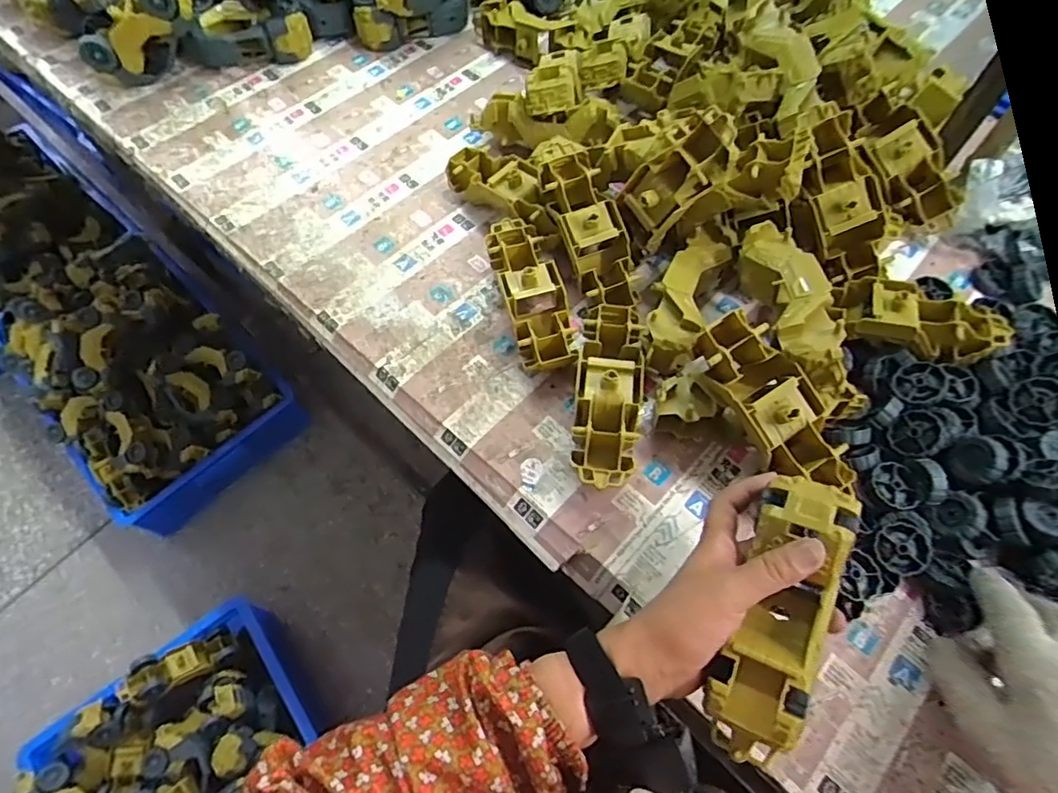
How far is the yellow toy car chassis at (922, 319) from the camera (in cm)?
51.0
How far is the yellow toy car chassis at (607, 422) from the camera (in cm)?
50.9
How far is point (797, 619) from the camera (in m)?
0.341
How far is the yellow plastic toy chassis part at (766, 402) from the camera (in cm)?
46.2
